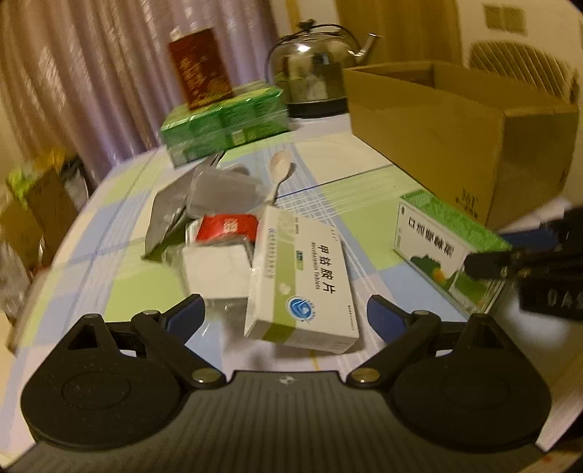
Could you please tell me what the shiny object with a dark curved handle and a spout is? It is a kettle.
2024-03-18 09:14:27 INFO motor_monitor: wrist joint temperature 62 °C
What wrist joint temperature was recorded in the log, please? 62 °C
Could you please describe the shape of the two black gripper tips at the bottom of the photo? Rounded, with blunt ends
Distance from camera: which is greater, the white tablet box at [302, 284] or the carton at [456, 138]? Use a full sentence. Between the carton at [456, 138] and the white tablet box at [302, 284], the one that lies farther from the camera is the carton.
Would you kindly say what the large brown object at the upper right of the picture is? It is a cardboard box.
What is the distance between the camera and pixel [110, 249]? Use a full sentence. The depth of pixel [110, 249] is 354 mm.
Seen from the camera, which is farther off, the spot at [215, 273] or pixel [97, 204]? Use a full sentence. Of the spot at [215, 273] and pixel [97, 204], the one sitting further away is pixel [97, 204].
